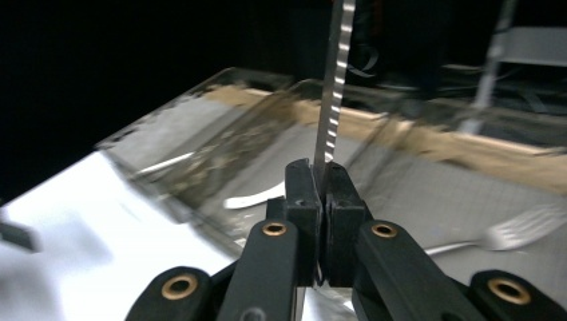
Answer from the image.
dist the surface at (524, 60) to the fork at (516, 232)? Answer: roughly 147.0 centimetres
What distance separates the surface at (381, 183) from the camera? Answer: roughly 31.7 centimetres
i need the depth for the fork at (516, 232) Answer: roughly 27.0 centimetres
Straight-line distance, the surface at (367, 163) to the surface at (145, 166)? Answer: roughly 34.2 centimetres
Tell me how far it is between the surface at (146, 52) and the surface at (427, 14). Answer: roughly 110.8 centimetres
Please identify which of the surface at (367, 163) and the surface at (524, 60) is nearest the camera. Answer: the surface at (367, 163)
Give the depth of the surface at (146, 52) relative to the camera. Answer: roughly 82.4 centimetres
